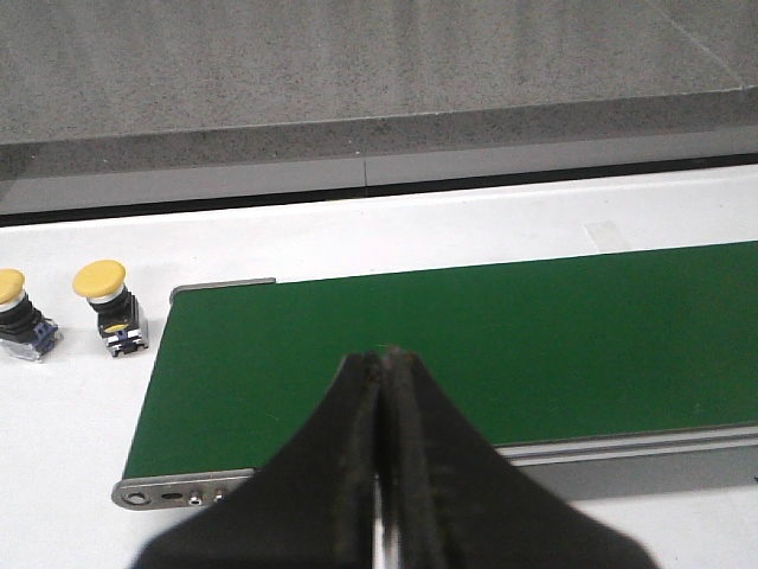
Planning a pinch grasp on the yellow button at (101, 277): how wide is it in centimeters? Digits only.
Answer:
3.6
Which has more distance from the camera: the green conveyor belt or the yellow button at (101, 277)?
Answer:
yellow button
